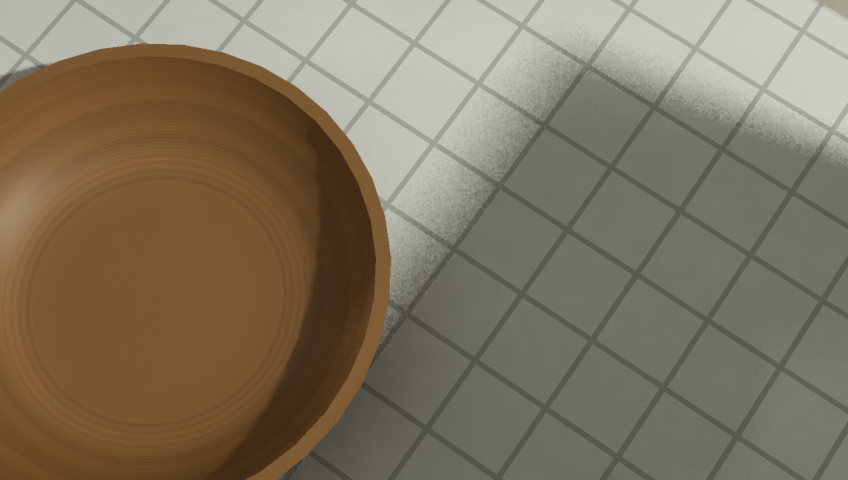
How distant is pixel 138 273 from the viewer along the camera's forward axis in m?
0.28

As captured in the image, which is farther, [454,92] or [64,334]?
[454,92]

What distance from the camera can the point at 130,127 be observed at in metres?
0.29

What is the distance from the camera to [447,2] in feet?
1.00

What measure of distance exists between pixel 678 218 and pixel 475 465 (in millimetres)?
70

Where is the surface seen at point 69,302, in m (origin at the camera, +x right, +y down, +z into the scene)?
(-0.075, 0.013, 0.280)

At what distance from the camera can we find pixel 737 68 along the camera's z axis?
0.985ft

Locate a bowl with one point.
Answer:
[179,269]

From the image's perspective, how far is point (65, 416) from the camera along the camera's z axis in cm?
27.1

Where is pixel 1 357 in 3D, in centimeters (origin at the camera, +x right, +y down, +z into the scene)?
(-8.7, 2.4, 27.3)

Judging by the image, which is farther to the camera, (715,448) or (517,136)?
(517,136)

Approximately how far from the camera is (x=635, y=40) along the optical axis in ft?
0.99

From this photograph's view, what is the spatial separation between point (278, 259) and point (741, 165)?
0.340 ft

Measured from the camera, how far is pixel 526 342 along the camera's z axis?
28.0cm

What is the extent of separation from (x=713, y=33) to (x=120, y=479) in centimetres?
16.3

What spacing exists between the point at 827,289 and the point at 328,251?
10.7 centimetres

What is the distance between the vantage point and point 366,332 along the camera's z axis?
0.845 feet
